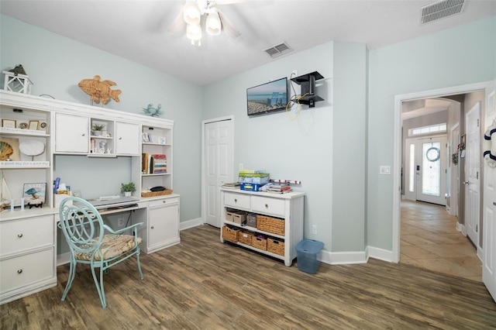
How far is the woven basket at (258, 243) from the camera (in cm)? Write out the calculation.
Endpoints: (259, 235), (259, 249)
Physical span ~ 19.6 cm
Apparent span = 249 - 235 = 14 px
Focal length ~ 210 px
Distance = focal length * physical span / apparent span = 210 * 19.6 / 14 = 294.0 cm
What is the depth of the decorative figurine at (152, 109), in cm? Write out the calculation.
Endpoints: (142, 110), (163, 111)
Physical span ~ 33.3 cm
Apparent span = sqrt((163 - 142)**2 + (111 - 110)**2) = 21 px
Distance = focal length * physical span / apparent span = 210 * 33.3 / 21 = 333.0 cm
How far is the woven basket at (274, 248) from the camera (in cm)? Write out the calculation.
Endpoints: (275, 238), (275, 254)
Physical span ~ 21.1 cm
Apparent span = 254 - 238 = 16 px
Distance = focal length * physical span / apparent span = 210 * 21.1 / 16 = 276.9 cm
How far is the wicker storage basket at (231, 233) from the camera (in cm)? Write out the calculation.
Endpoints: (221, 233), (239, 233)
Physical span ~ 26.1 cm
Apparent span = 239 - 221 = 18 px
Distance = focal length * physical span / apparent span = 210 * 26.1 / 18 = 304.5 cm
